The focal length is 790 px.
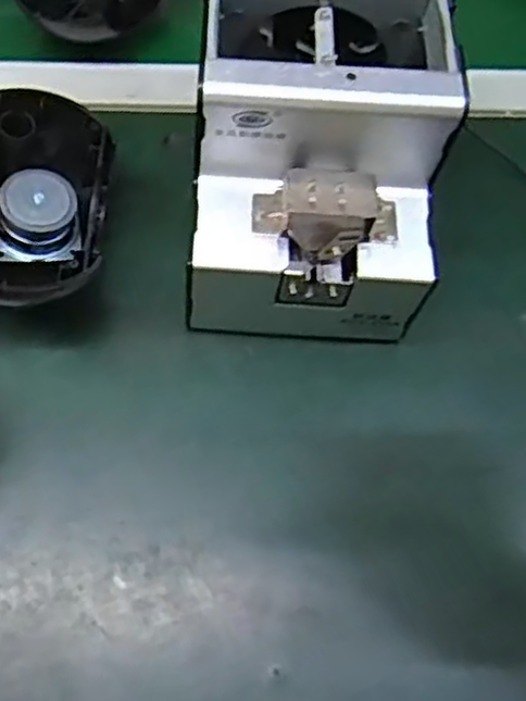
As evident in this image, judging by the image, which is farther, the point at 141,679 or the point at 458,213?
the point at 458,213

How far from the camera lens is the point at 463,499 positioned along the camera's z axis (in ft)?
1.47

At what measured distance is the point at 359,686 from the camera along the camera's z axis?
40.1cm

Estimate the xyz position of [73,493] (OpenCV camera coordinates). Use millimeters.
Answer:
(-100, 75, 418)

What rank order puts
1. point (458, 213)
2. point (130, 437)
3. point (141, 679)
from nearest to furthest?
1. point (141, 679)
2. point (130, 437)
3. point (458, 213)

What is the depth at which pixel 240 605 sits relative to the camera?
406 millimetres

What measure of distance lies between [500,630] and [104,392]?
236 mm

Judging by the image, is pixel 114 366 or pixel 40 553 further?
pixel 114 366

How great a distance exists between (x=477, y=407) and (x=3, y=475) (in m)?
0.26

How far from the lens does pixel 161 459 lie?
431mm

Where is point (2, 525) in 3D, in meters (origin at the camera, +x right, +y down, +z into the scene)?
(-0.134, 0.089, 0.406)

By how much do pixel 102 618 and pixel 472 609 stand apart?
0.607 ft

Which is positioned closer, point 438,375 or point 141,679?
point 141,679

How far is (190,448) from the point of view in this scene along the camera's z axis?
0.44 metres

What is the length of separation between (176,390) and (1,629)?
0.15 m

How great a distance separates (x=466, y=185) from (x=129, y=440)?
257 millimetres

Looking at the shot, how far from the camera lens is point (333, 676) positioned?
40.0 centimetres

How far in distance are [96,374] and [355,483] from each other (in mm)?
156

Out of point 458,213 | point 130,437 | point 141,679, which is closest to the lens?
point 141,679

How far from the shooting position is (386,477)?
0.45m

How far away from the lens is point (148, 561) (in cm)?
40.8

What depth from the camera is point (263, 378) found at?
0.46 m

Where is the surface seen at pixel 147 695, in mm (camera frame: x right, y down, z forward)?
(-55, 159, 385)
